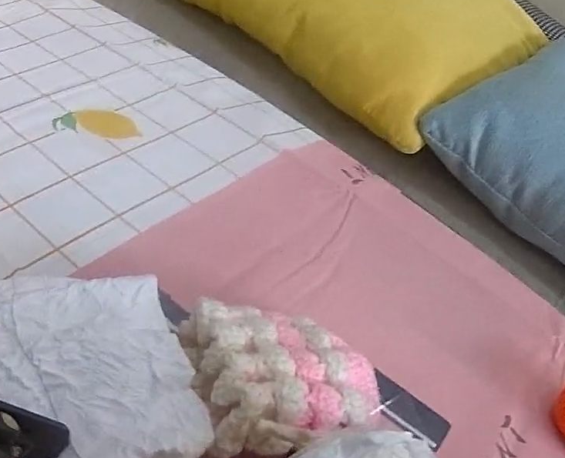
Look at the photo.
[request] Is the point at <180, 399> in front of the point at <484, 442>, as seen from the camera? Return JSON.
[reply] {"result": true}
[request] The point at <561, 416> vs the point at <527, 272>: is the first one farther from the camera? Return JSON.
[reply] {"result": false}
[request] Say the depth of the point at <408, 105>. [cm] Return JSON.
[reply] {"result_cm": 49.0}
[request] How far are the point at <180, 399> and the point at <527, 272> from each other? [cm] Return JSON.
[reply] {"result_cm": 36.0}
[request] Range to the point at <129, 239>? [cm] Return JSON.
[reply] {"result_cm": 33.2}
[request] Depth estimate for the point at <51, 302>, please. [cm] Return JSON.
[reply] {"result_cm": 23.2}
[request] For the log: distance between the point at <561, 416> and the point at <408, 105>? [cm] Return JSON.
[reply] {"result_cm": 29.3}
